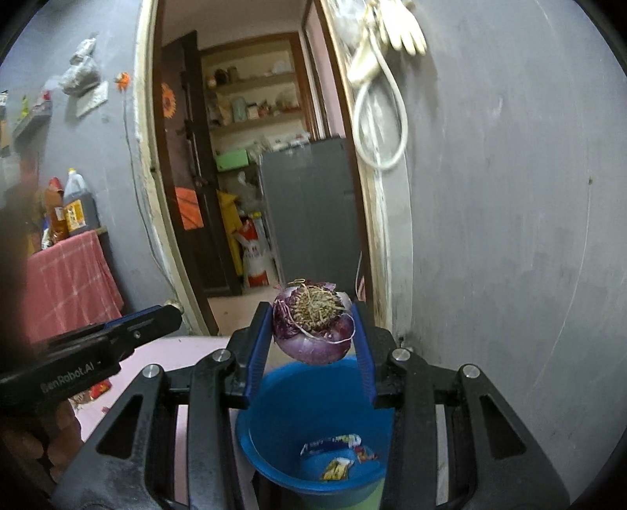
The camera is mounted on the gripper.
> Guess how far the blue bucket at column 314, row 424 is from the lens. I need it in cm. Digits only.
42.0
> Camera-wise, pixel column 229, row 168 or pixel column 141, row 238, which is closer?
pixel column 141, row 238
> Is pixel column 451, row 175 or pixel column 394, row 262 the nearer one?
pixel column 451, row 175
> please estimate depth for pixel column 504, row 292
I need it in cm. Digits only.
38.1
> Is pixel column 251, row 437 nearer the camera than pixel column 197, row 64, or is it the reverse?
pixel column 251, row 437
